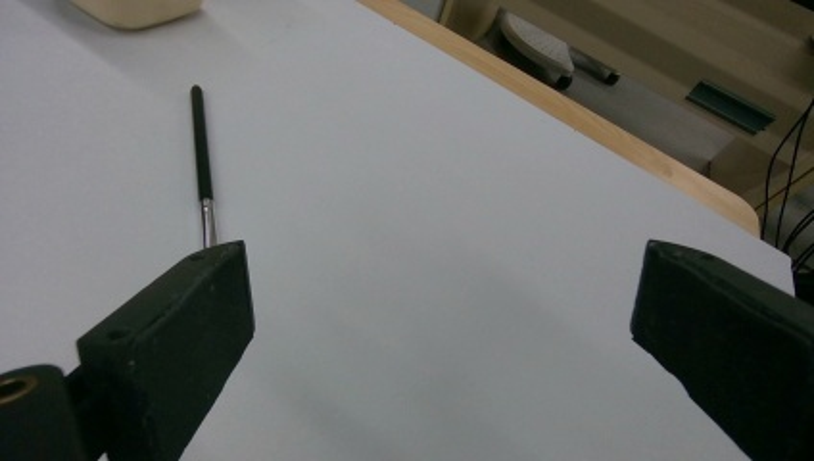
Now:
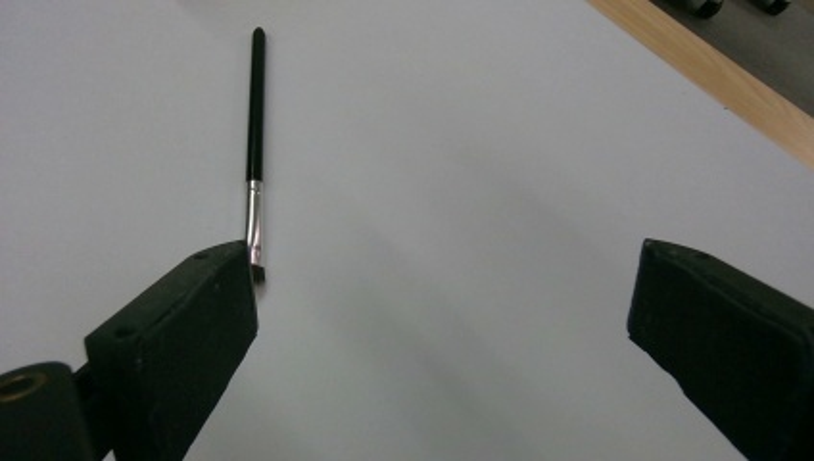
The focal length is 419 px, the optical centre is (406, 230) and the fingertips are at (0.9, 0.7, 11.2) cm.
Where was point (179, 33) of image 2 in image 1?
[122, 93]
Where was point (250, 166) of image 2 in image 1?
[201, 188]
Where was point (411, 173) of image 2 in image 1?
[344, 188]
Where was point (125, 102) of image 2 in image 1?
[76, 147]
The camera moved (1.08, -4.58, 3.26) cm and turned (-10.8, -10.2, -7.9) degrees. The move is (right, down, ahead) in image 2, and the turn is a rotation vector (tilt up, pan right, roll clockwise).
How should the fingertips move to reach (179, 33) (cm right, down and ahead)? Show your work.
Match in image 1: (122, 93)
Lens distortion: small
Corrected for the turn = (122, 93) rotated by (10.8, 10.2, 7.9) degrees = (227, -16)
Disparity in y = -16 - 33 = -49 px
Pixels from centre = -16 - 230 = -246 px
Depth = (focal length * move down - pixels from centre * move ahead) / disparity = (419 * (-4.58) - (-246) * 3.26) / (-49) = (-1919.02 - (-801.96)) / (-49) = -1117.06 / (-49) = 22.8 cm
Right of the camera ~ -12.4 cm
Down from the camera ~ -10.9 cm
From the fingertips = (right, down, depth) - fingertips = (-12.4, -10.9, 22.8) - (0.9, 0.7, 11.2) = (-13.3, -11.6, 11.6) cm
Between the fingers? no
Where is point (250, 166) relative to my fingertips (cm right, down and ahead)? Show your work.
Match in image 1: (201, 188)
Lens distortion: small
Corrected for the turn = (201, 188) rotated by (10.8, 10.2, 7.9) degrees = (293, 89)
Disparity in y = 89 - 166 = -77 px
Pixels from centre = 89 - 230 = -141 px
Depth = (focal length * move down - pixels from centre * move ahead) / disparity = (419 * (-4.58) - (-141) * 3.26) / (-77) = (-1919.02 - (-459.66)) / (-77) = -1459.36 / (-77) = 19.0 cm
Right of the camera = (x - centre x) * depth / focal length = (250 - 406) * 19.0 / 419 = -7.1 cm
Down from the camera = (y - centre y) * depth / focal length = (166 - 230) * 19.0 / 419 = -2.9 cm
From the fingertips = (right, down, depth) - fingertips = (-7.1, -2.9, 19.0) - (0.9, 0.7, 11.2) = (-8.0, -3.6, 7.8) cm
Between the fingers? no
